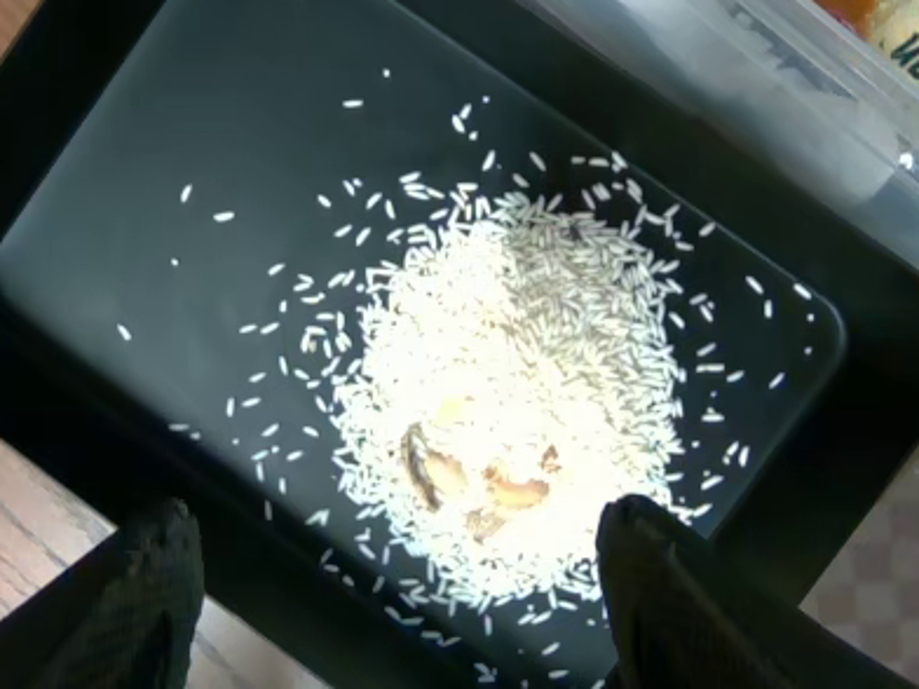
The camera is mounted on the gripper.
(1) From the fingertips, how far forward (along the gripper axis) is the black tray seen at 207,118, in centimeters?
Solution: It's 17.9 centimetres.
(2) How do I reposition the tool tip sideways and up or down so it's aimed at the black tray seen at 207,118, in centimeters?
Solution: Move the gripper 6.1 centimetres to the left and 0.6 centimetres up.
